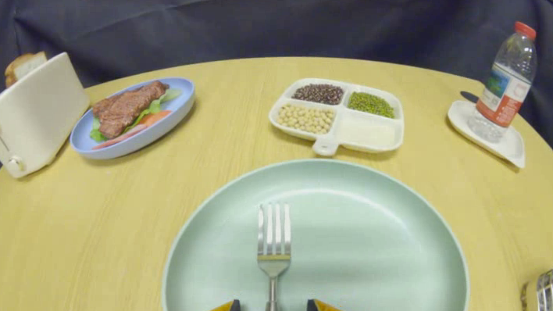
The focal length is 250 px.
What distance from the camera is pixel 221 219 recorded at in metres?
0.17

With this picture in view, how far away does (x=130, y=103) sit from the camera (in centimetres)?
31.5

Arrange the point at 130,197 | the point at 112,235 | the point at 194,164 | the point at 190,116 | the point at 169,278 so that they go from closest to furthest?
the point at 169,278, the point at 112,235, the point at 130,197, the point at 194,164, the point at 190,116

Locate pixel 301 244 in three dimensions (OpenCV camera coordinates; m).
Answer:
(0.018, 0.072, 0.167)

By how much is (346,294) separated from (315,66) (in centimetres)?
48.1

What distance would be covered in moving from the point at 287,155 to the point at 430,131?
0.691 ft

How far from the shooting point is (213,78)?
45.9cm

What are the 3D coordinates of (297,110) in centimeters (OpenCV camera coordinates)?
(2.6, -6.5, 30.9)

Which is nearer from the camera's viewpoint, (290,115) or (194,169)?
(194,169)

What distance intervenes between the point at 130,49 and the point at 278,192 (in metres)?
0.70

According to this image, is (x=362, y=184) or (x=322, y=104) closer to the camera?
(x=362, y=184)

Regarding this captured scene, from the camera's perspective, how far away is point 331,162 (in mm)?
205

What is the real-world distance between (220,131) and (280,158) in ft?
0.30

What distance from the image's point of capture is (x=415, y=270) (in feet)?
0.47

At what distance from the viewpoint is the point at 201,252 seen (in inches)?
6.09

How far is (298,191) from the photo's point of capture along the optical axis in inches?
8.02

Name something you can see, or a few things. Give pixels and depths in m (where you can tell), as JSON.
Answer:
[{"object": "water bottle", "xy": [507, 76]}, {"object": "divided white dish", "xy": [337, 116], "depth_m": 0.292}, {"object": "cream toaster", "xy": [31, 114]}, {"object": "large pale green plate", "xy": [372, 252], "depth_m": 0.159}, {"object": "white tray", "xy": [508, 149]}]

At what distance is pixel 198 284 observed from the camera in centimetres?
13.7
